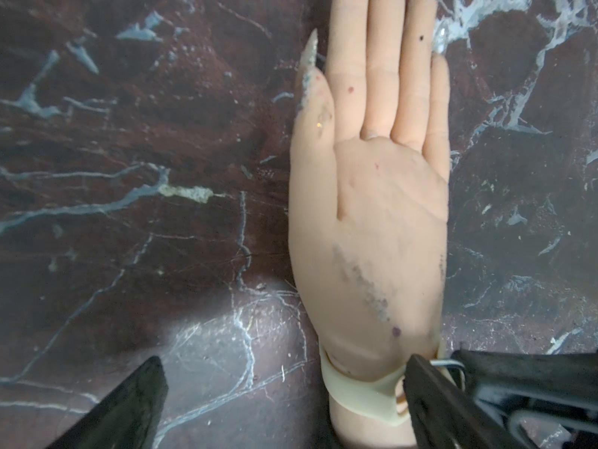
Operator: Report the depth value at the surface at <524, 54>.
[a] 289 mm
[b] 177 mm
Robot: b
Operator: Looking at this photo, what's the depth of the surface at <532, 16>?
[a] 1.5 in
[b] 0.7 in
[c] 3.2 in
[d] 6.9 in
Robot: d
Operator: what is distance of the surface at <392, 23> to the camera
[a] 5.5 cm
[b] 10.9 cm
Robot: b
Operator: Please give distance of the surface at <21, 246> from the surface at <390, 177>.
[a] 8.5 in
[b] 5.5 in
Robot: b
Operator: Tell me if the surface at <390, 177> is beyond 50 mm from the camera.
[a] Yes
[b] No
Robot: a
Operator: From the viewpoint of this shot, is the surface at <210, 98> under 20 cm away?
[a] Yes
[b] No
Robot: a
